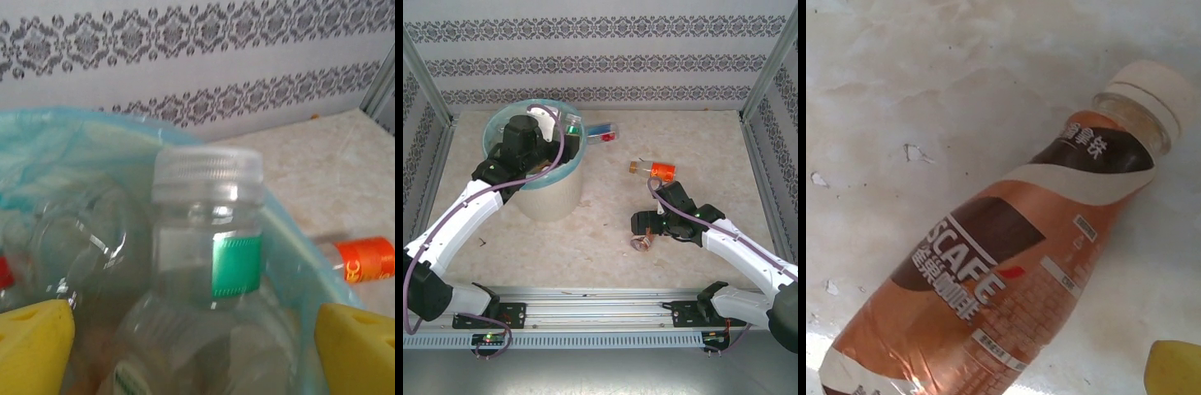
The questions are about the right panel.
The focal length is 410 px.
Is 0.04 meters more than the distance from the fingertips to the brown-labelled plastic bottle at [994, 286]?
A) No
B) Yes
B) Yes
